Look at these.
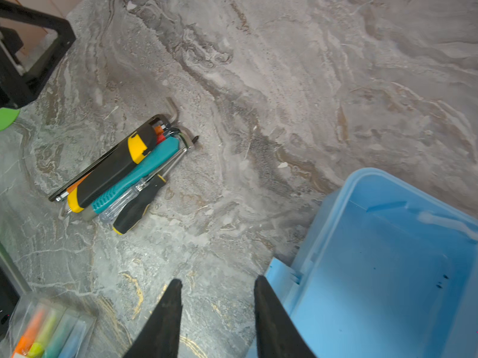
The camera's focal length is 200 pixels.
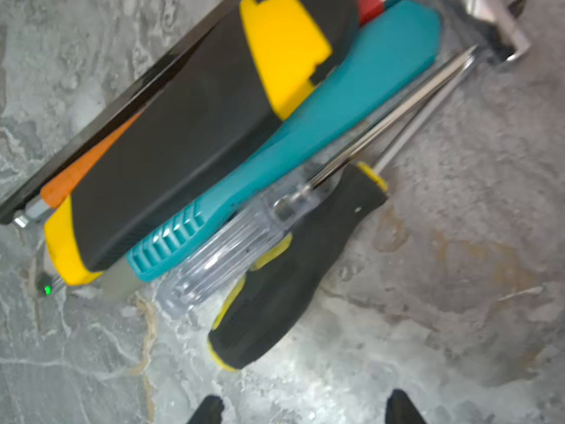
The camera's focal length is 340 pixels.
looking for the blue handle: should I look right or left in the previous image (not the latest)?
left
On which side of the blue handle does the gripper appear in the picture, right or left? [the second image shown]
left
